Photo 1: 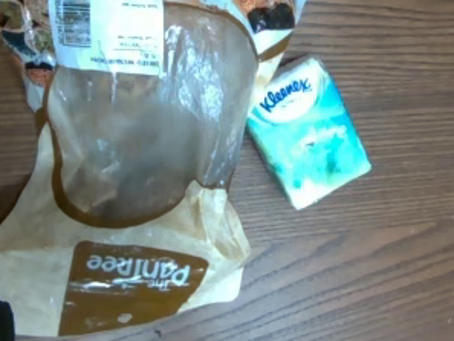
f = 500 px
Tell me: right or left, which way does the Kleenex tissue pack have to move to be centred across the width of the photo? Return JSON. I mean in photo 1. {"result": "left"}
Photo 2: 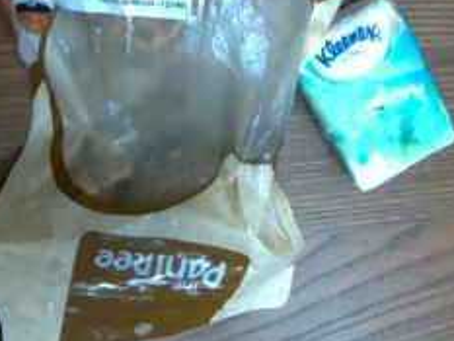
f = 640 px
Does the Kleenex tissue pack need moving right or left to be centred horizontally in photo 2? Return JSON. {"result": "left"}
